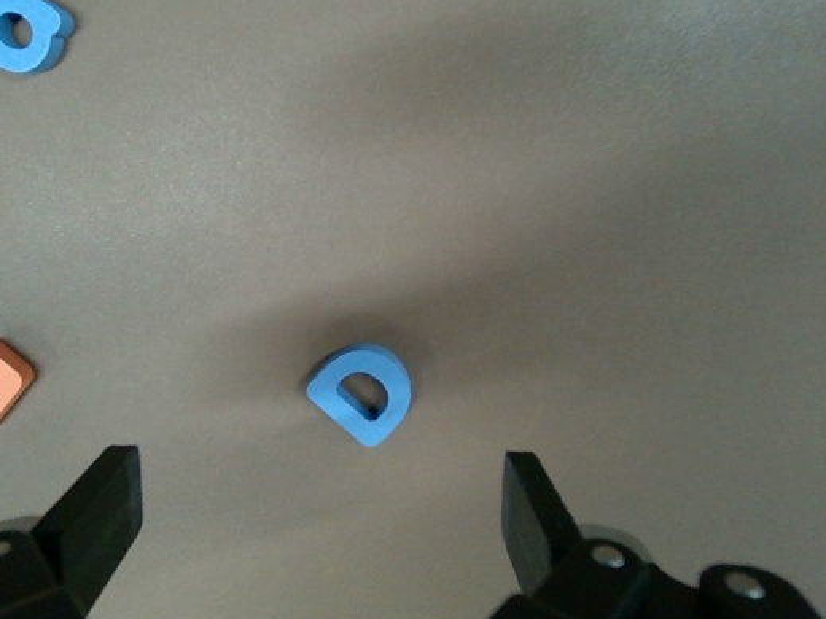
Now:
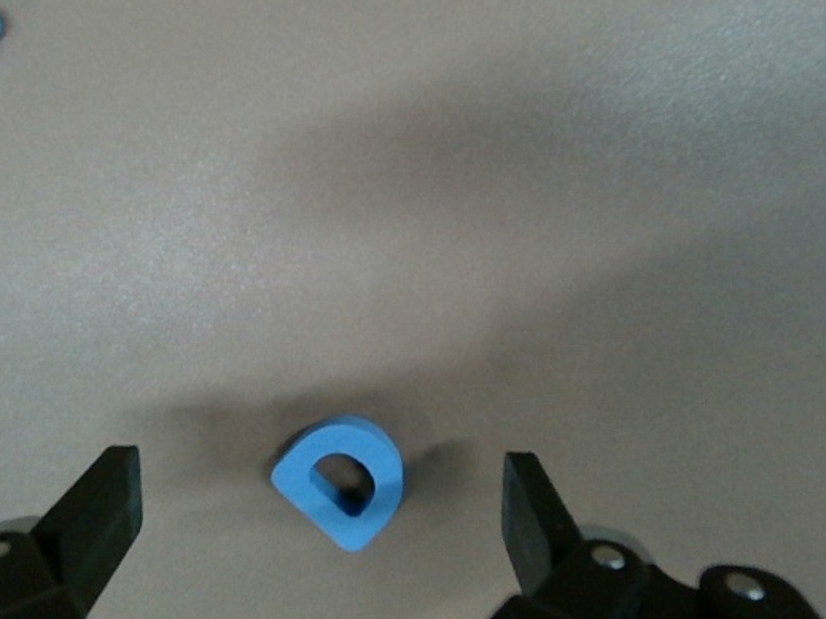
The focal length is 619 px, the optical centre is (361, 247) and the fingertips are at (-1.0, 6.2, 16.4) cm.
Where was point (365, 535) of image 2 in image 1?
[381, 434]
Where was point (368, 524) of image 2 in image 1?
[384, 425]
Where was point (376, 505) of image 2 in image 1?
[390, 411]
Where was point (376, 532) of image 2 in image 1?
[390, 431]
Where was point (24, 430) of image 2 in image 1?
[106, 355]
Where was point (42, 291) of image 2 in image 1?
[116, 244]
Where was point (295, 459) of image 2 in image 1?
[325, 377]
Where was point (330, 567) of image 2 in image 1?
[353, 459]
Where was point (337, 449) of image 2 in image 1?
[359, 369]
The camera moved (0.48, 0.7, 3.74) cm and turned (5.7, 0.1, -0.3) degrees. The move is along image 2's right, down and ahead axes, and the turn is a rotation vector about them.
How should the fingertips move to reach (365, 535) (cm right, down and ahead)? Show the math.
Same point in image 1: (381, 434)
Lens distortion: small
Corrected for the turn = (381, 434) rotated by (-5.7, -0.1, 0.3) degrees = (379, 504)
Disparity in y = 504 - 535 = -31 px
Pixels from centre = 504 - 247 = 257 px
Depth = (focal length * move down - pixels from centre * move ahead) / disparity = (619 * 0.7 - 257 * 3.74) / (-31) = (433.3 - 961.18) / (-31) = -527.88 / (-31) = 17.0 cm
Right of the camera = (x - centre x) * depth / focal length = (365 - 361) * 17.0 / 619 = 0.1 cm
Down from the camera = (y - centre y) * depth / focal length = (535 - 247) * 17.0 / 619 = 7.9 cm
Offset = (right, down, depth) - fingertips = (0.1, 7.9, 17.0) - (-1.0, 6.2, 16.4) = (1.1, 1.7, 0.6) cm
Between the fingers? no
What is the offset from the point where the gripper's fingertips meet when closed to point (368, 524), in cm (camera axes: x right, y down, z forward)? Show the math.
Same point in image 1: (384, 425)
Lens distortion: small
Corrected for the turn = (384, 425) rotated by (-5.7, -0.1, 0.3) degrees = (383, 494)
Disparity in y = 494 - 524 = -30 px
Pixels from centre = 494 - 247 = 247 px
Depth = (focal length * move down - pixels from centre * move ahead) / disparity = (619 * 0.7 - 247 * 3.74) / (-30) = (433.3 - 923.78) / (-30) = -490.48 / (-30) = 16.3 cm
Right of the camera = (x - centre x) * depth / focal length = (368 - 361) * 16.3 / 619 = 0.2 cm
Down from the camera = (y - centre y) * depth / focal length = (524 - 247) * 16.3 / 619 = 7.3 cm
Offset = (right, down, depth) - fingertips = (0.2, 7.3, 16.3) - (-1.0, 6.2, 16.4) = (1.2, 1.1, -0.1) cm
Between the fingers? maybe
